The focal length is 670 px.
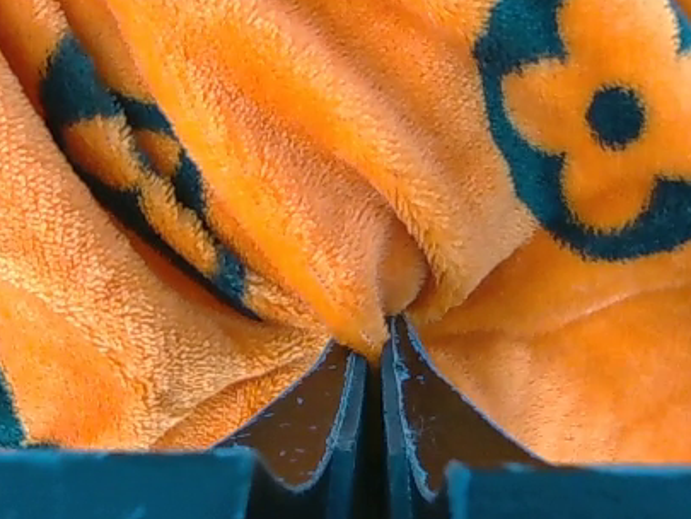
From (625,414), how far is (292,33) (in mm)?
106

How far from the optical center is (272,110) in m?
0.11

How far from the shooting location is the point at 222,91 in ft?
0.37

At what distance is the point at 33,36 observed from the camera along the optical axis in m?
0.12

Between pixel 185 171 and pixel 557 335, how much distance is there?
8.4cm

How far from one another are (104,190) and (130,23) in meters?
0.03

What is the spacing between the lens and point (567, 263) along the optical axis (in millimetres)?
131

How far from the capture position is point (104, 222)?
0.12 metres

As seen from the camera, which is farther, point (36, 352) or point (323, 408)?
point (36, 352)

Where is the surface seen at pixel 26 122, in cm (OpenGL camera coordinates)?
(-5.5, 2.4, -11.7)

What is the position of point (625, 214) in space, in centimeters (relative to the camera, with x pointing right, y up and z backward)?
(5.4, 0.9, -12.2)

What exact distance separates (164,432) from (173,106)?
6.1cm

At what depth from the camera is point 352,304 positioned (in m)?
0.12

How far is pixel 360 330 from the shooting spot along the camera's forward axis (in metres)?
0.12

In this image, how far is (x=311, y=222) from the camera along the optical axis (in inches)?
4.50

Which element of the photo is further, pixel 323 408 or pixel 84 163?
pixel 84 163

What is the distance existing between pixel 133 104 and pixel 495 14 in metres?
0.07

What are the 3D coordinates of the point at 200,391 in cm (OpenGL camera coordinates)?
(-2.7, -2.5, -12.8)

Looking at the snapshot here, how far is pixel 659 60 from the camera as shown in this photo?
10.4 centimetres

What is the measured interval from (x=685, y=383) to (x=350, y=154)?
0.292 ft
